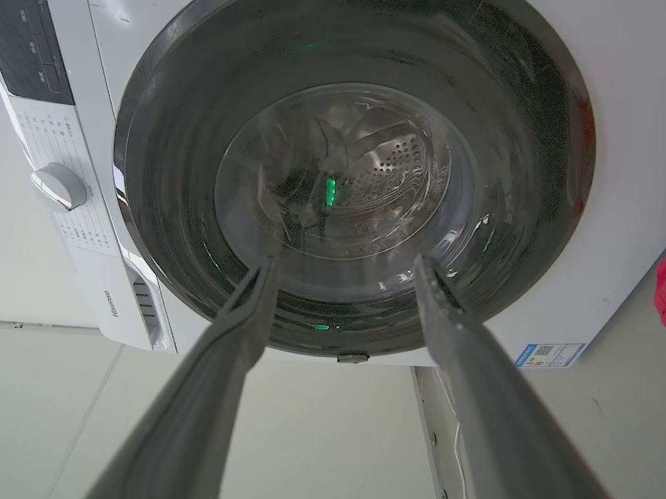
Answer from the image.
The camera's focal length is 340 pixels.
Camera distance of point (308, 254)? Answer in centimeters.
49.5
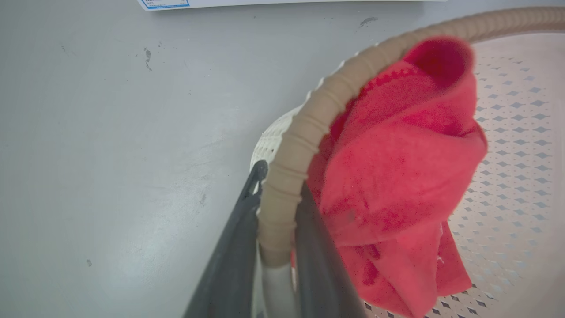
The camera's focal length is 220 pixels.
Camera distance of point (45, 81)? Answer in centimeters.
39.7
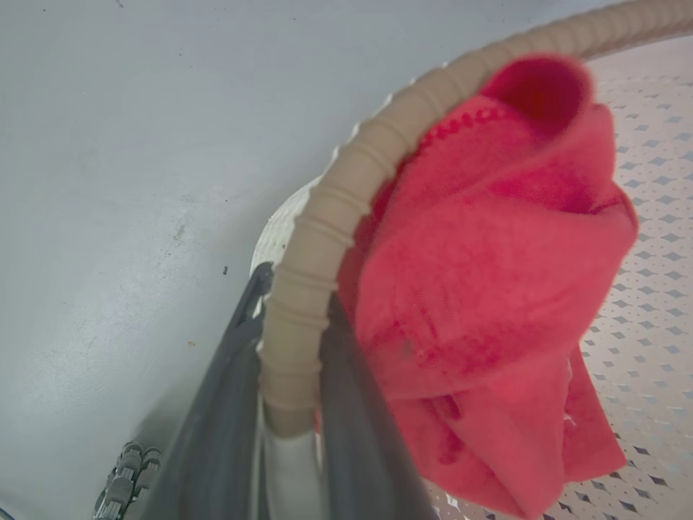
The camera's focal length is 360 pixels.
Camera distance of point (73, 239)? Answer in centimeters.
34.9
